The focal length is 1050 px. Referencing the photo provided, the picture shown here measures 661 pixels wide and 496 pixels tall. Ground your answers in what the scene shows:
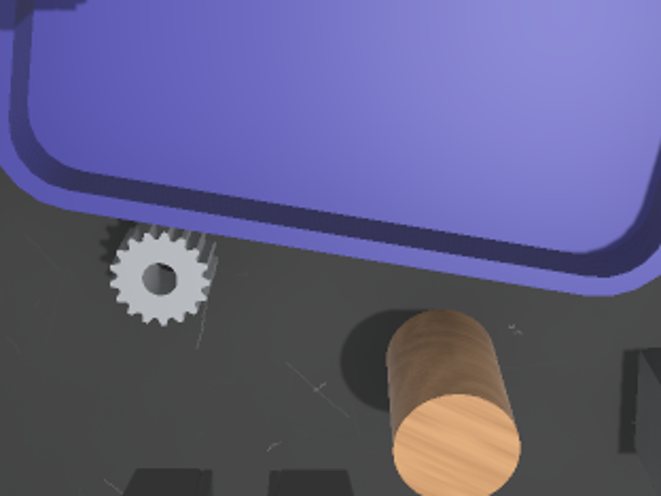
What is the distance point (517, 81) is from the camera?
35.0 centimetres

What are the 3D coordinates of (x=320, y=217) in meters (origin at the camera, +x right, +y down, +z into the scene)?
(-0.003, -0.011, 0.362)

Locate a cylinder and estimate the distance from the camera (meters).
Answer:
(450, 408), 0.327 meters

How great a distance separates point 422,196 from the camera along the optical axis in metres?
0.365

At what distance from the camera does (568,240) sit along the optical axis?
37.0 cm

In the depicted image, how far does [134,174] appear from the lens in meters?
0.364

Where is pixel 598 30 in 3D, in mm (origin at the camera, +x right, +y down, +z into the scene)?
(87, -71, 344)

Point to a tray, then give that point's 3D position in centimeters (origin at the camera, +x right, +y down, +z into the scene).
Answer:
[390, 30], at (2.0, -7.1, 34.5)

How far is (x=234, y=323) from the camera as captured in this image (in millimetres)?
387

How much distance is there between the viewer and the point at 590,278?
352 mm

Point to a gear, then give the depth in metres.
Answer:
(159,282), 0.369 metres

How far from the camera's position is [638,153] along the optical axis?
0.358m

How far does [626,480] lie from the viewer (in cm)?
40.9
